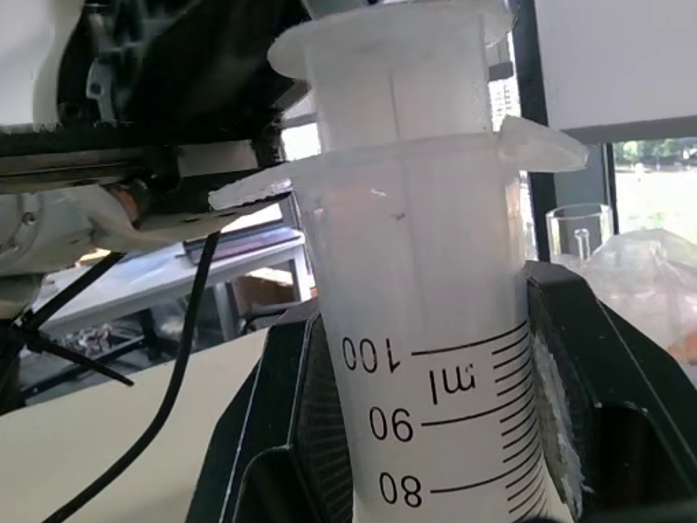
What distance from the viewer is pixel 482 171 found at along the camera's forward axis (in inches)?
2.92

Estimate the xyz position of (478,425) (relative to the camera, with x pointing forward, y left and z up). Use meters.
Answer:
(0.078, -0.019, -0.024)

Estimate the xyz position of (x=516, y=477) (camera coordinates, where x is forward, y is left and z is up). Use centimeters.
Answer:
(8.3, -2.6, -3.4)

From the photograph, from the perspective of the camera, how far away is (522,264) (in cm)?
8.2

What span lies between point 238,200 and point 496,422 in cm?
5.0

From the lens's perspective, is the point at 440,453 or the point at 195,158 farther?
the point at 195,158

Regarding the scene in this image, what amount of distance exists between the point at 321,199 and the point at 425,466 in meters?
0.042

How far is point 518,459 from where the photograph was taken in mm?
82

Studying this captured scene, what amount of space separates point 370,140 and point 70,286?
0.678ft

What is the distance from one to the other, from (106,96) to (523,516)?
0.104 m

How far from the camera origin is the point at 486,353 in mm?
77

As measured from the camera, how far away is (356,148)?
7.5 cm

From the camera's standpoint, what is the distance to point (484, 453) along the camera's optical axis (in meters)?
0.079

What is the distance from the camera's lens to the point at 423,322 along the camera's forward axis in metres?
0.075

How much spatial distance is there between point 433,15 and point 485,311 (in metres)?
0.041

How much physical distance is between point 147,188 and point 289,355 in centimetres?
5.1

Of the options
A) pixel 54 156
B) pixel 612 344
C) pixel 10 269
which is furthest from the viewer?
pixel 10 269

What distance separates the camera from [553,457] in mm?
84

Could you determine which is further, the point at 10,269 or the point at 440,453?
the point at 10,269

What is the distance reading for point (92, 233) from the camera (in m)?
0.213

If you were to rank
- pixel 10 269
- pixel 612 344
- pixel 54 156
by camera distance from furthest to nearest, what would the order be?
pixel 10 269, pixel 54 156, pixel 612 344

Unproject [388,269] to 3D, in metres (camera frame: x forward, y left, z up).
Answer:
(0.075, -0.006, -0.001)

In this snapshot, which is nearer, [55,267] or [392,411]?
[392,411]
